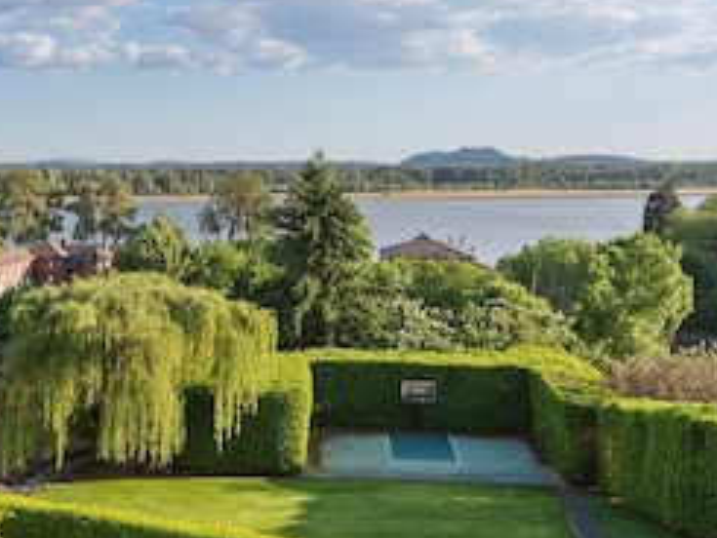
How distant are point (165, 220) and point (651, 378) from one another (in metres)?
28.7

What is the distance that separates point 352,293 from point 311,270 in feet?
5.68

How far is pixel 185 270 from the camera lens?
43.1 meters

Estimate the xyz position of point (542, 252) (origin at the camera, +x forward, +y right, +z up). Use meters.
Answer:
(50.62, 9.35, 0.97)

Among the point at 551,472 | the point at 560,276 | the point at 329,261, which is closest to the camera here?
the point at 551,472

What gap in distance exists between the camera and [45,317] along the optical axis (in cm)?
1859

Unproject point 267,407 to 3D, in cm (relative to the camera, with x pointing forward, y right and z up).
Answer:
(2113, -216, -313)

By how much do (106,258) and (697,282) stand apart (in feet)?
143

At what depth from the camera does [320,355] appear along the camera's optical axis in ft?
86.0

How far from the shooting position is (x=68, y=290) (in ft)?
64.6

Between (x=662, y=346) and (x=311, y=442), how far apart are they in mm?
16282

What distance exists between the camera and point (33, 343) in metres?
18.3

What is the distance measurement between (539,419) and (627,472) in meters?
5.15

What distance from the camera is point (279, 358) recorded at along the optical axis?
2372 centimetres

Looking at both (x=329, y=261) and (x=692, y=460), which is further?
(x=329, y=261)

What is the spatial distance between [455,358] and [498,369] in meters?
1.20

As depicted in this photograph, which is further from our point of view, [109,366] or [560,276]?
[560,276]

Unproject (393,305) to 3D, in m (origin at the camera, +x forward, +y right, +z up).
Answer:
(32.84, 1.04, -1.22)

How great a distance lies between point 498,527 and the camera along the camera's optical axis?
17.6m

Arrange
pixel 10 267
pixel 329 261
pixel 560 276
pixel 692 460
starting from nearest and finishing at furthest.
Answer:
1. pixel 692 460
2. pixel 329 261
3. pixel 560 276
4. pixel 10 267

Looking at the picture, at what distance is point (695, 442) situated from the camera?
56.8 feet

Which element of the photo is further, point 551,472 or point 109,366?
point 551,472

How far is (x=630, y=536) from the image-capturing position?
1792 centimetres
